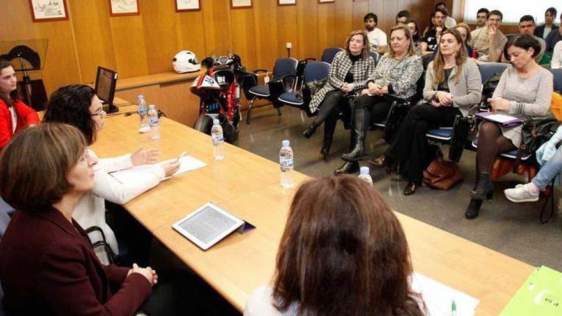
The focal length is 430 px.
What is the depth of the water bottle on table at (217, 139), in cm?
258.4
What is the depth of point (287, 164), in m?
2.158
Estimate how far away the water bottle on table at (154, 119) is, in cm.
303.1
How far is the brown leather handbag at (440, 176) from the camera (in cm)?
360.4
